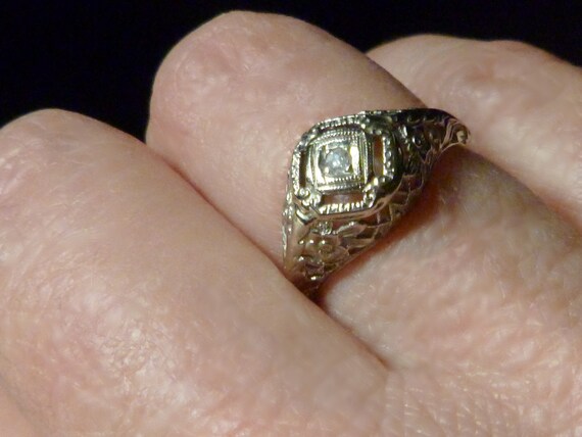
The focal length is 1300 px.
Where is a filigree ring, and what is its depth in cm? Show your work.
Position in the image: (356, 184)
Edge pixels: (285, 272), (428, 110)
Apparent size = sqrt((428 - 285)^2 + (272 - 110)^2) = 216 px
Real size ≈ 1.9 cm
Distance = focal length * real size / apparent size = 1300 * 1.9 / 216 = 11.4 cm
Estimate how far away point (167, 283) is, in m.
0.114
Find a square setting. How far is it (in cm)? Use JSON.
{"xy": [339, 160], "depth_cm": 11.3}
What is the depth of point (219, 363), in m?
0.111
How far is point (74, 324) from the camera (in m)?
0.114
